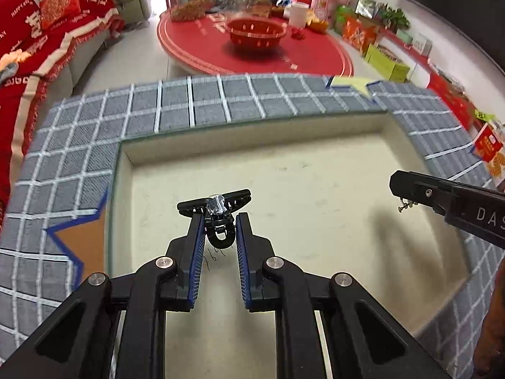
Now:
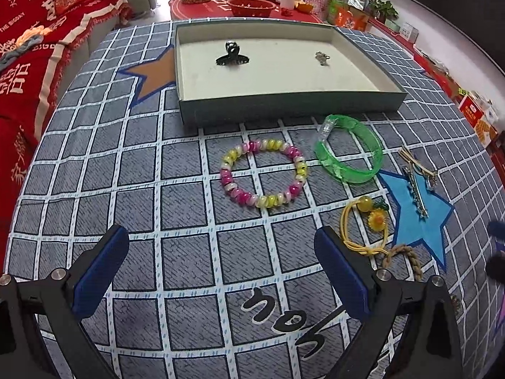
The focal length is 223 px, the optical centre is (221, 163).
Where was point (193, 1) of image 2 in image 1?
[184, 18]
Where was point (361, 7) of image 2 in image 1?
[370, 15]
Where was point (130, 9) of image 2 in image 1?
[121, 21]
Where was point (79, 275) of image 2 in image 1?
on the gripper
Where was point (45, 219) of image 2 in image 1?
out of view
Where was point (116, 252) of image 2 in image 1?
on the gripper
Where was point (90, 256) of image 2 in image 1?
on the gripper
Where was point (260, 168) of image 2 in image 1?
out of view
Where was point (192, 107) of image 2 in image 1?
out of view
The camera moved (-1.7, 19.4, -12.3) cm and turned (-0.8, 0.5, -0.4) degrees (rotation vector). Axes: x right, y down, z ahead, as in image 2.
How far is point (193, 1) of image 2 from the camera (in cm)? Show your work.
In image 1: (184, 18)
Lens distortion: too large to triangulate
Depth ~ 89.4 cm
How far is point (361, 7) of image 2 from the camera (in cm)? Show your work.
In image 1: (370, 15)
Lens distortion: too large to triangulate
Depth ~ 167.4 cm
